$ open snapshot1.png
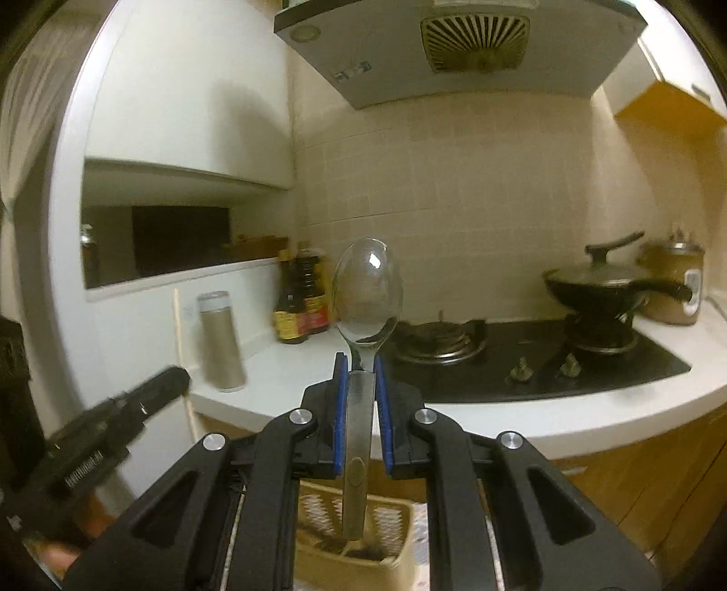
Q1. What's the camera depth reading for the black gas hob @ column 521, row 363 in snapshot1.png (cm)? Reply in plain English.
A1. 41cm, roughly.

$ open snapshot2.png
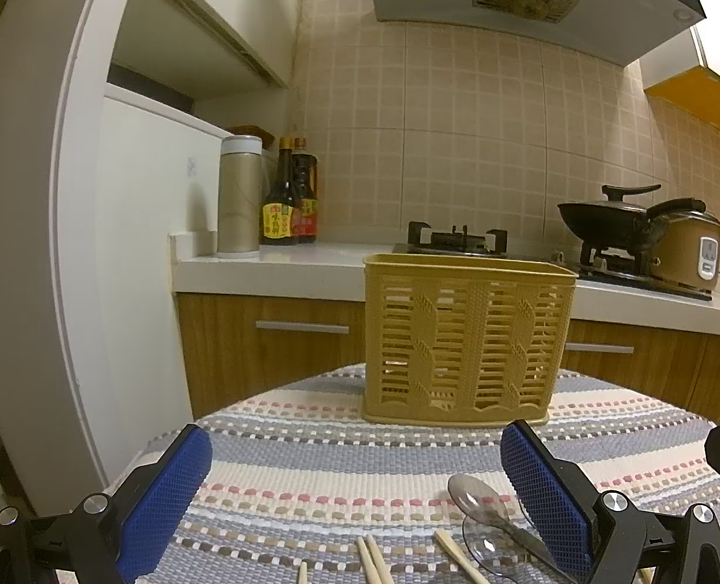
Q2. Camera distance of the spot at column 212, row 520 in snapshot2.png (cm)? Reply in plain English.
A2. Maybe 19cm.

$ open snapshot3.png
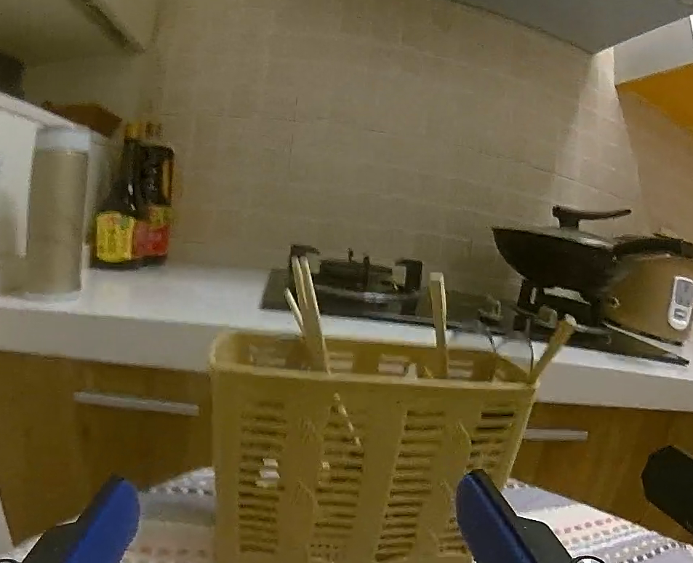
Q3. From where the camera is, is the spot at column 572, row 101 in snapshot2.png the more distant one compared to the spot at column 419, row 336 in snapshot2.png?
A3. Yes

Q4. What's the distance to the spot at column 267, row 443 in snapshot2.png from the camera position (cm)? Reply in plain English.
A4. I'd say 28cm.

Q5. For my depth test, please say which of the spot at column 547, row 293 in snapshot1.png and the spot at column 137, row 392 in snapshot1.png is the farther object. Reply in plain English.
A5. Probably the spot at column 547, row 293 in snapshot1.png.

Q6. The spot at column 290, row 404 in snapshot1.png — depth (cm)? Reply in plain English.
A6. I'd say 46cm.

